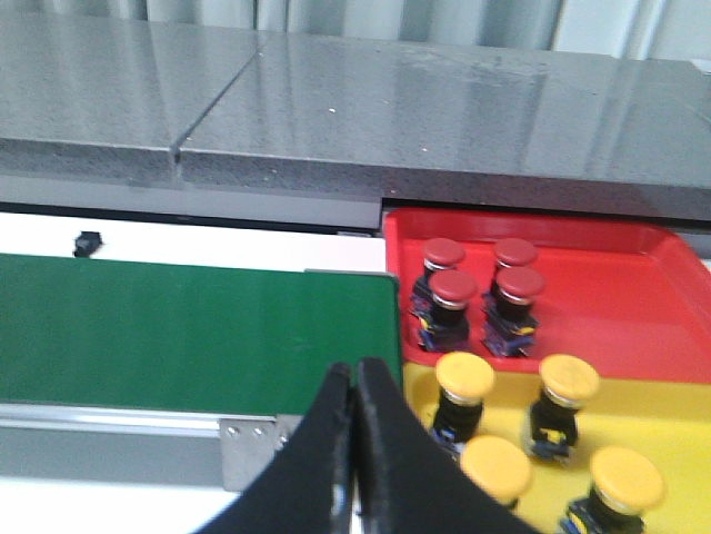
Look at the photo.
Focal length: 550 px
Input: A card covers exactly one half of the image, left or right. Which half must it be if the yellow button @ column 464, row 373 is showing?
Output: Left.
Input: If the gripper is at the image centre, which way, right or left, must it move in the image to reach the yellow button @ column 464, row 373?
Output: Right.
